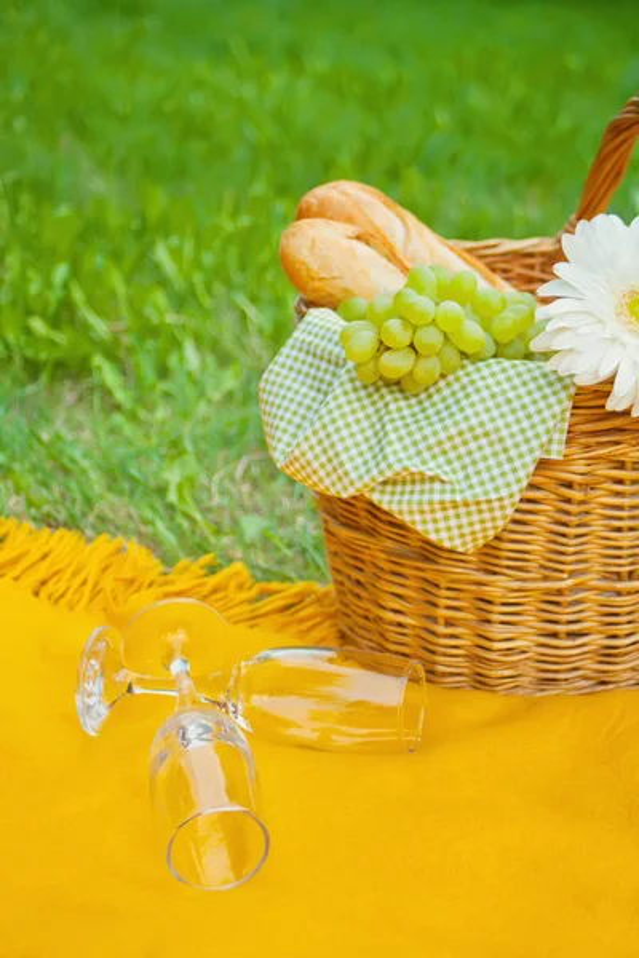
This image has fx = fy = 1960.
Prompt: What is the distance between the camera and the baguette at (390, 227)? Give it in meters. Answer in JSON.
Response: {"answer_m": 1.382}

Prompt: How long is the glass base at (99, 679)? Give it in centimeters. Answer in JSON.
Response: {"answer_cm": 6.7}

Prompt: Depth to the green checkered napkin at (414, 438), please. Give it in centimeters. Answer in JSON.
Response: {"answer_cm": 117.5}

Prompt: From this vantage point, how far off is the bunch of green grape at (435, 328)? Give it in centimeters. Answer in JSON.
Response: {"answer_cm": 116.1}

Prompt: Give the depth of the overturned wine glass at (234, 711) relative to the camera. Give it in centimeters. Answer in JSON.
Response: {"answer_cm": 120.9}

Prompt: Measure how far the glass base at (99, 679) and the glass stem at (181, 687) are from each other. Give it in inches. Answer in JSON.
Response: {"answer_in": 2.5}

